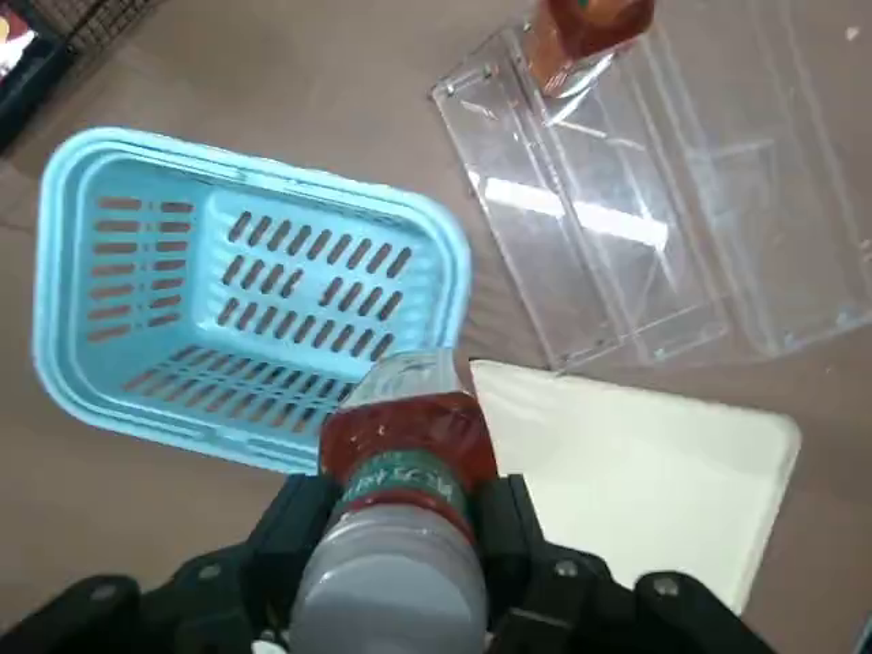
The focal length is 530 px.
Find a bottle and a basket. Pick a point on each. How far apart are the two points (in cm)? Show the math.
Bottle: at (570, 30), depth ≈ 31.2 cm
Basket: at (222, 292), depth ≈ 57.4 cm
Offset in the image plane ≈ 34.3 cm
Depth offset = 57.4 - 31.2 = 26.2 cm
Total distance = sqrt(offset in the image plane^2 + depth offset^2) = sqrt(34.3^2 + 26.2^2) = 43.2 cm
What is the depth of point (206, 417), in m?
0.439
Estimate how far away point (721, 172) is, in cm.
51.8
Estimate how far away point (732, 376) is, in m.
0.557
